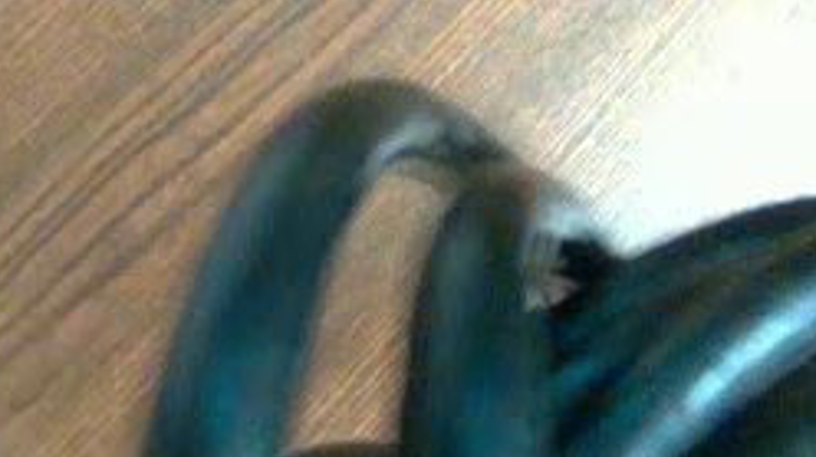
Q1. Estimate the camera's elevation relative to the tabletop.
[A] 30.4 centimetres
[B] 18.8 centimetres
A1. A

